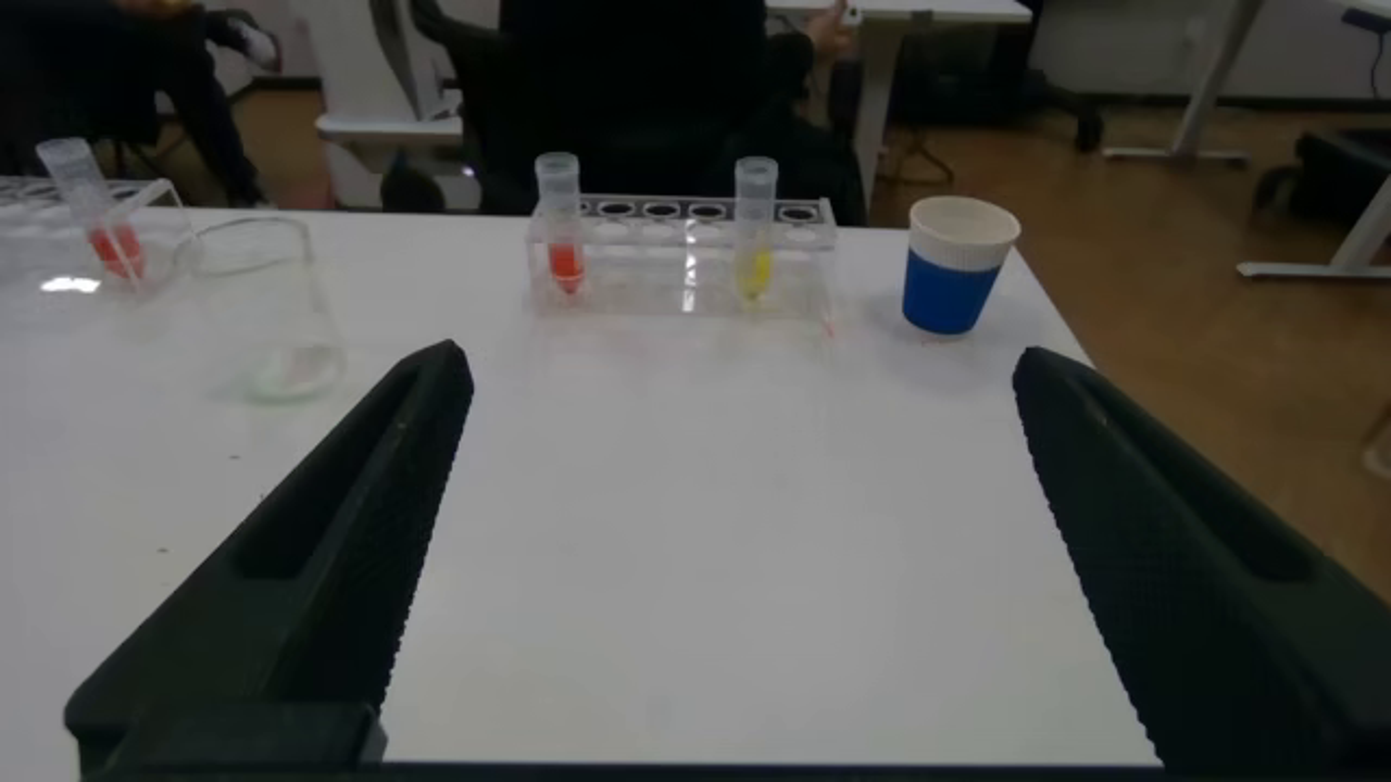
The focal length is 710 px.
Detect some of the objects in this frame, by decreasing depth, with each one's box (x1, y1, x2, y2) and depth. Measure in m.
- black office chair: [0, 17, 165, 178], 1.996 m
- white desk: [1237, 0, 1391, 280], 1.952 m
- white desk: [767, 0, 1032, 204], 1.637 m
- black office chair: [411, 0, 865, 226], 0.975 m
- clear plastic tube rack: [528, 195, 837, 326], 0.575 m
- test tube: [37, 139, 146, 280], 0.527 m
- test tube: [735, 156, 778, 302], 0.511 m
- test tube: [535, 152, 585, 295], 0.507 m
- blue and white cup: [902, 198, 1022, 337], 0.493 m
- clear glass beaker: [189, 217, 343, 402], 0.445 m
- white desk: [0, 213, 1154, 780], 0.407 m

